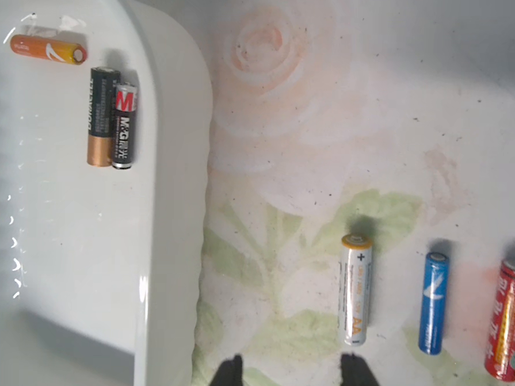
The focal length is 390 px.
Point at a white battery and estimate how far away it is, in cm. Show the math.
Location: (355, 266)
Endpoints: (351, 345), (357, 235)
Apparent size = sqrt((357 - 351)**2 + (345 - 235)**2) = 110 px
Physical size ~ 5.0 cm
Distance = focal length * physical size / apparent size = 390 * 5.0 / 110 = 17.7 cm
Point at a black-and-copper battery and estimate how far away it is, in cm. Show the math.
Location: (102, 76)
Endpoints: (101, 166), (105, 67)
Apparent size = sqrt((105 - 101)**2 + (166 - 67)**2) = 99 px
Physical size ~ 4.9 cm
Distance = focal length * physical size / apparent size = 390 * 4.9 / 99 = 19.3 cm
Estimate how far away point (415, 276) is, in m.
0.182
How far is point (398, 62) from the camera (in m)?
0.167
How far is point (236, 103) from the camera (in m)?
0.194
